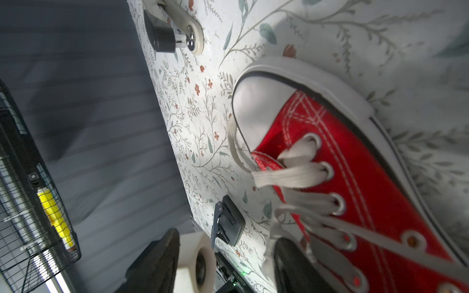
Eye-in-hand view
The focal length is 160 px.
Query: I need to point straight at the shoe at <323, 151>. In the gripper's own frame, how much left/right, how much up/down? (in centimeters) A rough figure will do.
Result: The in-plane displacement from the gripper axis to the shoe at <323, 151> amounts to 5 cm to the right and 5 cm up.
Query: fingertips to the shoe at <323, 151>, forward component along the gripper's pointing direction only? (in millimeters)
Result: 14 mm forward.
